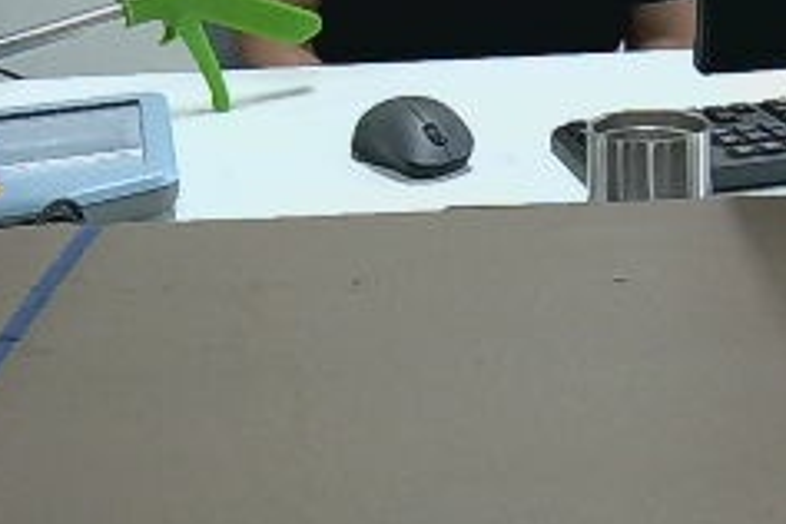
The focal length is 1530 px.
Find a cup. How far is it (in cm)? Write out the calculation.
Position in the image: (645, 154)
Endpoints: (588, 155), (708, 155)
Size in pixels = 708 - 588 = 120 px
Physical size ~ 5.4 cm
Depth = focal length * physical size / size in pixels = 1530 * 5.4 / 120 = 68.8 cm
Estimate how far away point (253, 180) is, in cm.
104.1
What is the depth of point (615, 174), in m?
0.694
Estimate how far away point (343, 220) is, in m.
0.656
